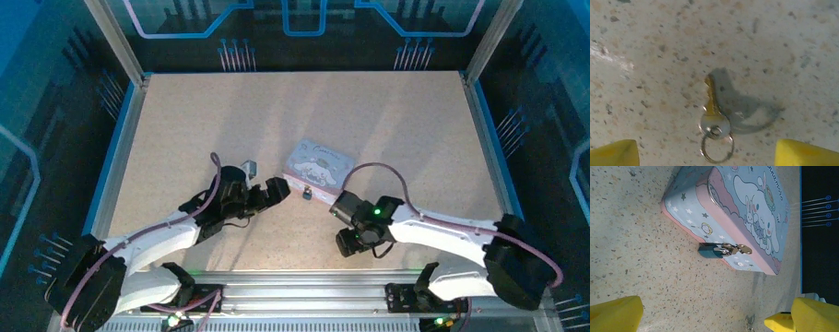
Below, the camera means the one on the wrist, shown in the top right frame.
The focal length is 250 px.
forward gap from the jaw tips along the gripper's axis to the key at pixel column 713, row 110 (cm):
2.4
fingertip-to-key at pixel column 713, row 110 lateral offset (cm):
0.3 to the right
